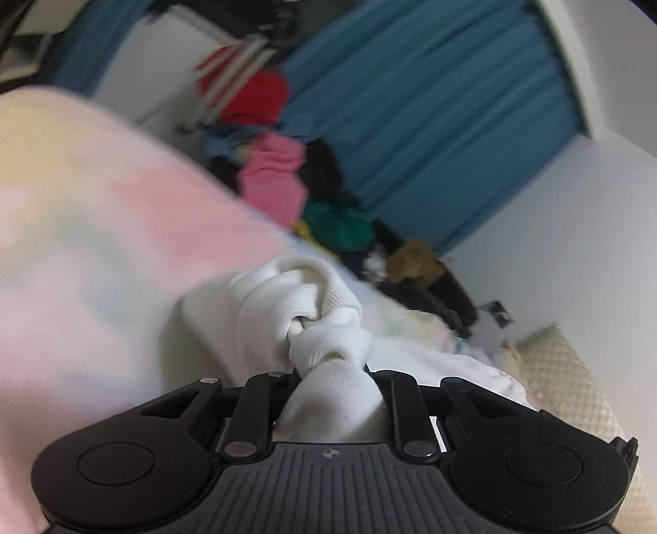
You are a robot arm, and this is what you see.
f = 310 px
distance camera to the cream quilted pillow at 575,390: 1.12 metres
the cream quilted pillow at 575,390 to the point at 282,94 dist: 1.98 metres
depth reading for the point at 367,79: 1.36 metres
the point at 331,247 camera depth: 1.37 metres
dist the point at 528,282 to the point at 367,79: 1.52 metres
